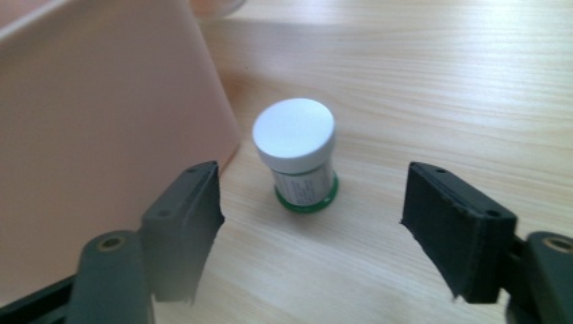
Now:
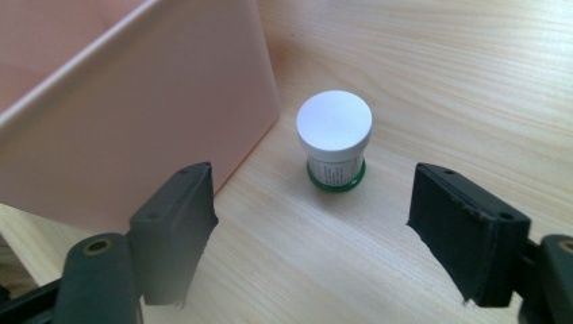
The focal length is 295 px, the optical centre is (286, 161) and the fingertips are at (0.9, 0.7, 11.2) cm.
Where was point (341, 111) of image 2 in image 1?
[299, 116]
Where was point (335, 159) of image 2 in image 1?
[302, 169]
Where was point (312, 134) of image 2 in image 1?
[272, 144]
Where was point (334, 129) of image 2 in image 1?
[294, 135]
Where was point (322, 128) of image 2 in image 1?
[281, 137]
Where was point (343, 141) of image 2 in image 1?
[307, 145]
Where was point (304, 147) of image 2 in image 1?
[265, 160]
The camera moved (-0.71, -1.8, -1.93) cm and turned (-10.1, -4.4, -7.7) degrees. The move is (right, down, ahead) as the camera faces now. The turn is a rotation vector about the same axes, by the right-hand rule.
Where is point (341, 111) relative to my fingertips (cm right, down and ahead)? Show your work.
Same point in image 1: (299, 116)
Lens distortion: small
Without the rotation = (299, 116) rotated by (10.1, 4.4, 7.7) degrees = (333, 64)
Parallax in y = 64 - 111 = -47 px
Pixels from centre = 64 - 161 = -97 px
Depth = (focal length * move down - pixels from centre * move ahead) / parallax = (295 * (-1.8) - (-97) * (-1.93)) / (-47) = (-531 - 187.21) / (-47) = -718.21 / (-47) = 15.3 cm
Right of the camera = (x - centre x) * depth / focal length = (341 - 286) * 15.3 / 295 = 2.9 cm
Down from the camera = (y - centre y) * depth / focal length = (111 - 161) * 15.3 / 295 = -2.6 cm
From the fingertips = (right, down, depth) - fingertips = (2.9, -2.6, 15.3) - (0.9, 0.7, 11.2) = (2.0, -3.3, 4.1) cm
Would closing now pinch that exact spot? no
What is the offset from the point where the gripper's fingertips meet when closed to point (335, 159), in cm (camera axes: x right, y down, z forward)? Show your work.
Same point in image 1: (302, 169)
Lens distortion: small
Without the rotation = (302, 169) rotated by (10.1, 4.4, 7.7) degrees = (327, 120)
Parallax in y = 120 - 159 = -39 px
Pixels from centre = 120 - 161 = -41 px
Depth = (focal length * move down - pixels from centre * move ahead) / parallax = (295 * (-1.8) - (-41) * (-1.93)) / (-39) = (-531 - 79.13) / (-39) = -610.13 / (-39) = 15.6 cm
Right of the camera = (x - centre x) * depth / focal length = (335 - 286) * 15.6 / 295 = 2.6 cm
Down from the camera = (y - centre y) * depth / focal length = (159 - 161) * 15.6 / 295 = -0.1 cm
From the fingertips = (right, down, depth) - fingertips = (2.6, -0.1, 15.6) - (0.9, 0.7, 11.2) = (1.7, -0.8, 4.4) cm
Would closing now pinch that exact spot? no
